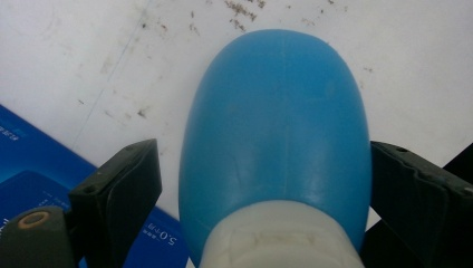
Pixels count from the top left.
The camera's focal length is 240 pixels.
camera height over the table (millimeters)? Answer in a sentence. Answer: The camera is at 216 mm.
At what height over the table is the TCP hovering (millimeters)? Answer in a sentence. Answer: The drop is 110 mm.
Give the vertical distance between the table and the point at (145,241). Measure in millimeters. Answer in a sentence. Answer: It's 45 mm up.
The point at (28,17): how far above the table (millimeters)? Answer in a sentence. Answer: Its height is 0 mm.
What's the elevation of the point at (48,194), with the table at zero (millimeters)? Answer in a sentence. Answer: Its height is 58 mm.
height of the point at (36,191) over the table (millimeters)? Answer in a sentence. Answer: It's 61 mm up.
